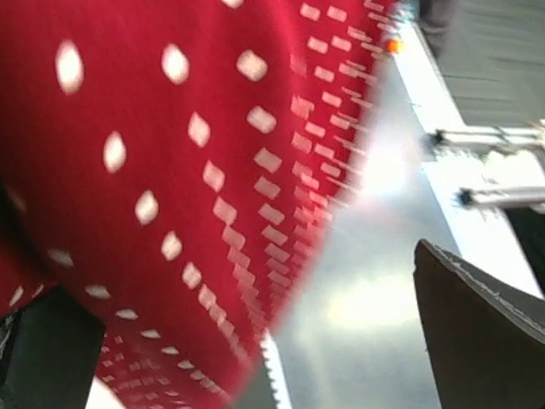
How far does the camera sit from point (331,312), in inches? 25.0 inches
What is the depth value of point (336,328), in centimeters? 62.8 centimeters
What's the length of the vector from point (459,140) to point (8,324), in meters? 0.889 meters
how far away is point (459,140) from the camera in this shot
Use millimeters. 891 millimeters
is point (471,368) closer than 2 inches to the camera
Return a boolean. false
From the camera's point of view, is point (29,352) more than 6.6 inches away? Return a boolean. false
